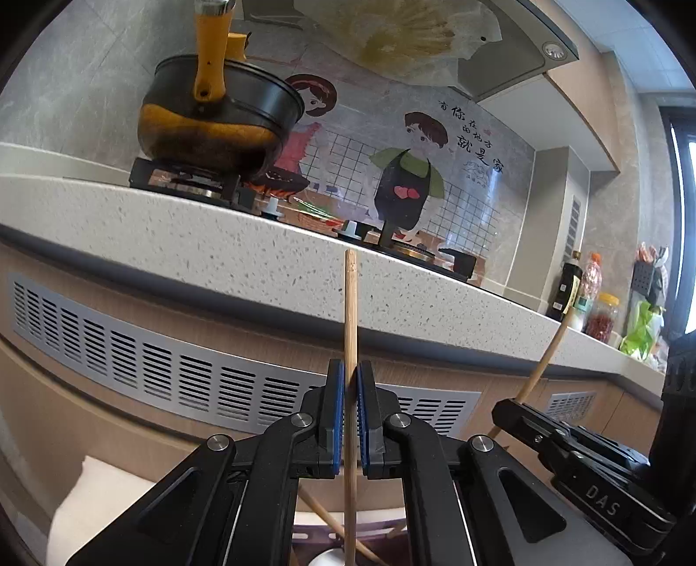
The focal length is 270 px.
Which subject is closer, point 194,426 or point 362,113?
point 194,426

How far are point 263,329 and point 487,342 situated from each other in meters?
0.196

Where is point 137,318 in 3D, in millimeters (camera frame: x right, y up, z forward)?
(-173, -26, 170)

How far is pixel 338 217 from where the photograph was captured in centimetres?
75.7

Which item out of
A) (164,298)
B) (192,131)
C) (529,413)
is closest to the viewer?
(529,413)

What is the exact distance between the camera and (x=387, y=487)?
272 mm

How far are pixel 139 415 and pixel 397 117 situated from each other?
0.920 m

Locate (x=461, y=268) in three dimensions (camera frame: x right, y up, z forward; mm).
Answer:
(213, 29, 476)

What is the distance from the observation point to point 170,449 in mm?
199

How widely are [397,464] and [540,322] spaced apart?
260 millimetres

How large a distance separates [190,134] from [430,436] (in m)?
0.421

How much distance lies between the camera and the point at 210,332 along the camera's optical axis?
188 millimetres

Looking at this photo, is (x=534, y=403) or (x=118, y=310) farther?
(x=534, y=403)

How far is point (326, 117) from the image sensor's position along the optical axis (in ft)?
2.241

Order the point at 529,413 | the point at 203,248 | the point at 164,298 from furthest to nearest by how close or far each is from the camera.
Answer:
the point at 164,298, the point at 203,248, the point at 529,413

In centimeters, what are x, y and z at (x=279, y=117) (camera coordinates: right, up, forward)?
(-10.8, 26.2, 35.8)

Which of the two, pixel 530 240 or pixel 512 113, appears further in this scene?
pixel 530 240

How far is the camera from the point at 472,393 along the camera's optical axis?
26.4 centimetres

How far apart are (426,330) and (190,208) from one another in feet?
0.627

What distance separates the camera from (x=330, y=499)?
0.257 metres

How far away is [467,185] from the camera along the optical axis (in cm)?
82.2

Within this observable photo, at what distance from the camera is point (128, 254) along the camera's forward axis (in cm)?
14.0

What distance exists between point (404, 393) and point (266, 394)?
5.07 inches
